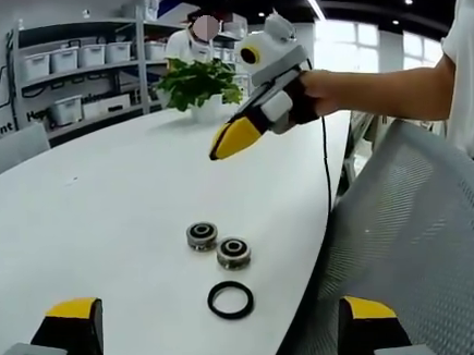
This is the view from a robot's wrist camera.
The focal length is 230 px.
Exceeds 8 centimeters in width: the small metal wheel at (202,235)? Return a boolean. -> False
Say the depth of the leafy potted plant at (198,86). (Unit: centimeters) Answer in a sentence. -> The estimated depth of the leafy potted plant at (198,86) from the camera is 87.9 centimeters.
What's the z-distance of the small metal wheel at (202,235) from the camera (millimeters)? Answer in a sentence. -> From the viewpoint of this photo, the small metal wheel at (202,235) is 293 millimeters away.
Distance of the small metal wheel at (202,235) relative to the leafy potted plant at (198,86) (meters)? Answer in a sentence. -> As the crow flies, the leafy potted plant at (198,86) to the small metal wheel at (202,235) is 0.782 meters.
